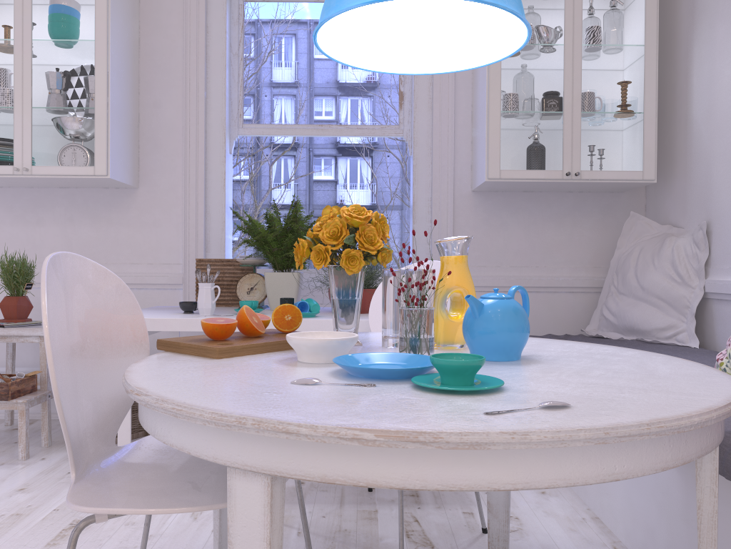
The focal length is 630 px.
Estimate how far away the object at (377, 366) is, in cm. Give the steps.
Edges: (334, 362), (431, 362)
True span ≈ 17.4 cm
Apparent span = 431 − 334 = 97 px
Depth = focal length × true span / apparent span = 630 × 17.4 / 97 = 113.0 cm
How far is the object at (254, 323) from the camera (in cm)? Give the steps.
Edges: (201, 325), (301, 315)
True span ≈ 24.0 cm
Apparent span = √((301 − 201)² + (325 − 315)²) = 100 px
Depth = focal length × true span / apparent span = 630 × 24.0 / 100 = 151.2 cm
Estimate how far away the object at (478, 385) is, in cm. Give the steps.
Edges: (411, 380), (503, 383)
True span ≈ 14.7 cm
Apparent span = √((503 − 411)² + (383 − 380)²) = 92 px
Depth = focal length × true span / apparent span = 630 × 14.7 / 92 = 100.7 cm
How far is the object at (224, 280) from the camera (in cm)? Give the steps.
Edges: (196, 267), (253, 267)
True span ≈ 28.4 cm
Apparent span = 253 − 196 = 57 px
Depth = focal length × true span / apparent span = 630 × 28.4 / 57 = 313.9 cm
